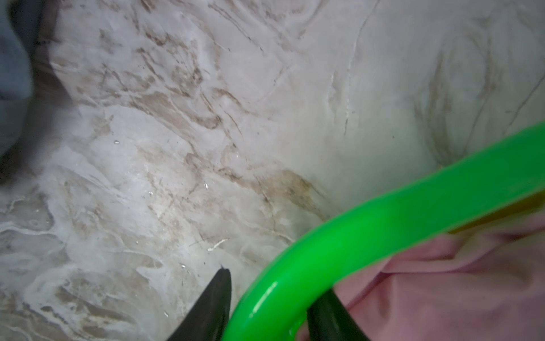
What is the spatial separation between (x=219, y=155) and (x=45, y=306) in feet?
0.605

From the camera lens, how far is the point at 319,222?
15.1 centimetres

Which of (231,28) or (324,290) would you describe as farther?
(231,28)

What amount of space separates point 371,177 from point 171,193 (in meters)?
0.158

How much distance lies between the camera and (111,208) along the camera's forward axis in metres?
0.154

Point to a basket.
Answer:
(375, 230)

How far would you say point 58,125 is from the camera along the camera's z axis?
154 millimetres

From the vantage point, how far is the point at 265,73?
0.150 metres

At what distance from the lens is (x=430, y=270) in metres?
0.146

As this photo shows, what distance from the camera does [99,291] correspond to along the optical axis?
0.155 m

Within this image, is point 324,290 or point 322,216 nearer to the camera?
point 324,290

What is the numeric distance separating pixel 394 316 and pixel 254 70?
0.677 feet

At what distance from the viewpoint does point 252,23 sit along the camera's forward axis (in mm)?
151

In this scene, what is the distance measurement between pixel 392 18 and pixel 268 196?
16.2 cm

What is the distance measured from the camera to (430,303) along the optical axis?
145mm

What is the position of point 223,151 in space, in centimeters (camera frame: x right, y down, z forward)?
(-3.6, -1.4, 15.1)

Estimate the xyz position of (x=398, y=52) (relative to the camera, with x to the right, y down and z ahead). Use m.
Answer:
(0.101, -0.085, 0.148)
